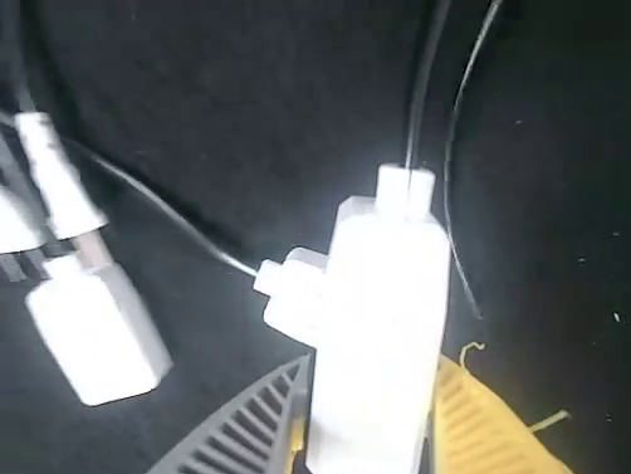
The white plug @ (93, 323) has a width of 3.8 cm.
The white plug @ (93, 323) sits 21.3 cm from the camera.
